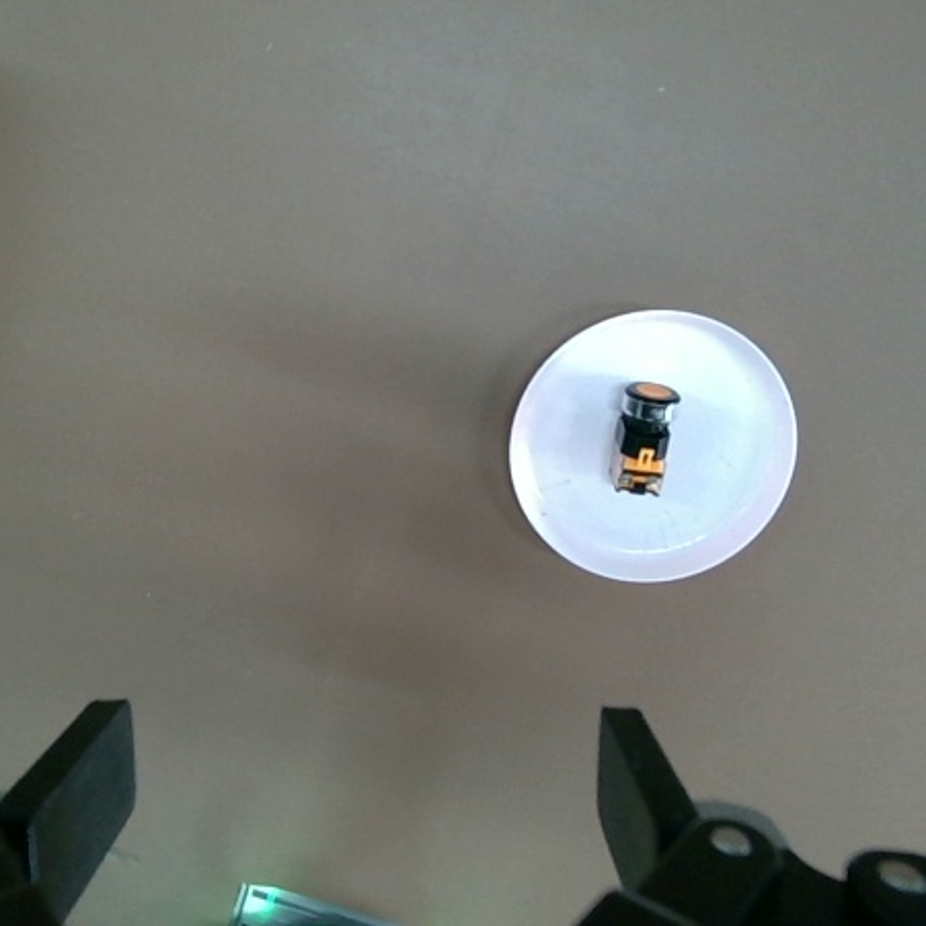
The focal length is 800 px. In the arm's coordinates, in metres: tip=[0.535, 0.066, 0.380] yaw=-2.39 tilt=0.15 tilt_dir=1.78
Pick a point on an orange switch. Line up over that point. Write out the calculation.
Orange switch: pixel (649, 436)
Going straight down, the gripper lands at: (446, 389)
Error right in the image: about 0.127 m
Error up in the image: about -0.022 m
Image right, in the arm's axes = (cos(yaw), sin(yaw)) = (cos(-2.39), sin(-2.39)) = (-0.731, -0.683)
Image up, in the arm's axes = (-sin(yaw), cos(yaw)) = (0.683, -0.731)
Move = error right * image right + error up * image up = 0.127 * (-0.731, -0.683) + (-0.022) * (0.683, -0.731) = (-0.108, -0.071) m
Goal = tip + move = (0.535, 0.066) + (-0.108, -0.071) = (0.427, -0.005) m
Distance to move = sqrt((-0.108)^2 + (-0.071)^2) = 0.129 m
Already lined up (within 0.02 m)? 0.129 >= 0.02, so no
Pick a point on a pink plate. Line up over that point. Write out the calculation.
Pink plate: pixel (731, 516)
Going straight down, the gripper lands at: (446, 389)
Error right in the image: about 0.194 m
Error up in the image: about -0.087 m
Image right, in the arm's axes = (cos(yaw), sin(yaw)) = (cos(-2.39), sin(-2.39)) = (-0.731, -0.683)
Image up, in the arm's axes = (-sin(yaw), cos(yaw)) = (0.683, -0.731)
Move = error right * image right + error up * image up = 0.194 * (-0.731, -0.683) + (-0.087) * (0.683, -0.731) = (-0.201, -0.069) m
Goal = tip + move = (0.535, 0.066) + (-0.201, -0.069) = (0.334, -0.003) m
Distance to move = sqrt((-0.201)^2 + (-0.069)^2) = 0.213 m
Already lined up (within 0.02 m)? 0.213 >= 0.02, so no
